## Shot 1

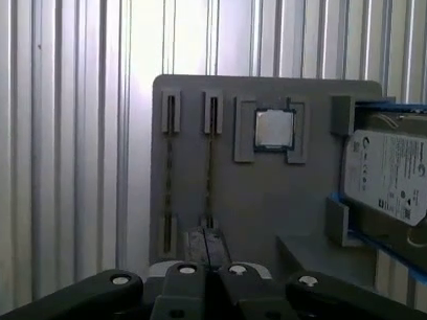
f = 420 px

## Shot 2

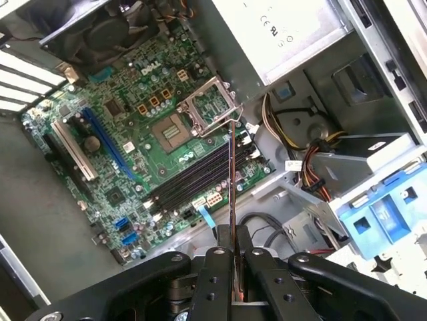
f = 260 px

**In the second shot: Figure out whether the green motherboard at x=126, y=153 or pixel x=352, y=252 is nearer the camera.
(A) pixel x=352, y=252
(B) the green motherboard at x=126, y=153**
A

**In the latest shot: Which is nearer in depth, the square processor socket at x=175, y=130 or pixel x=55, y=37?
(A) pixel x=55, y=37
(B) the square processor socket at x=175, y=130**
A

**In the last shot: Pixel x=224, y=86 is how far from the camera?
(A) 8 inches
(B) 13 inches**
B

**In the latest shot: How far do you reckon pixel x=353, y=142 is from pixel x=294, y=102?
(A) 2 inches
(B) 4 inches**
B

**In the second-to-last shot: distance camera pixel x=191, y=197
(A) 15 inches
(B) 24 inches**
A

